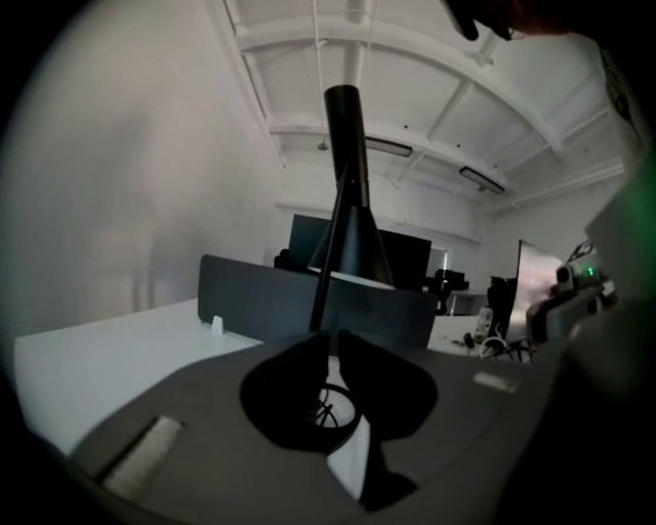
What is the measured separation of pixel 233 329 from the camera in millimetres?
440

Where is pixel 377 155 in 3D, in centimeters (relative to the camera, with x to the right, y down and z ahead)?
(99.5, -217.6, 277.4)

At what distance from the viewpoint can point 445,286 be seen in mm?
2401

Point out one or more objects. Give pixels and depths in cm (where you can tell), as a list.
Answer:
- thin black stem [334,252]
- black cone shade [354,246]: 18.2 cm
- dark partition [267,298]: 43.6 cm

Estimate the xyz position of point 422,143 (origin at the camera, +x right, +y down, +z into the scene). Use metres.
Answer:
(1.604, -2.020, 2.043)

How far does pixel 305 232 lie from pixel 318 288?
1.520ft

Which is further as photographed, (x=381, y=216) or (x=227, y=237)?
(x=381, y=216)

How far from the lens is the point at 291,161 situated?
326.1 cm

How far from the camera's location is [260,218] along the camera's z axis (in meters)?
2.571

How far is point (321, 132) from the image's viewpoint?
220.1 cm

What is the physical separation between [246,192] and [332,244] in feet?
7.942

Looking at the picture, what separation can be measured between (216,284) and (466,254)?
16.698 feet

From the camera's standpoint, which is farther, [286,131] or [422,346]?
[286,131]

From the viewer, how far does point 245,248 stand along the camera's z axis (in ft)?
7.209

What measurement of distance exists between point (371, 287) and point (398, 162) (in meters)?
3.523

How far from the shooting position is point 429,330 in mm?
428

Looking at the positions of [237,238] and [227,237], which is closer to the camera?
[227,237]

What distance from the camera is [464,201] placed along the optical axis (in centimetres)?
330.9
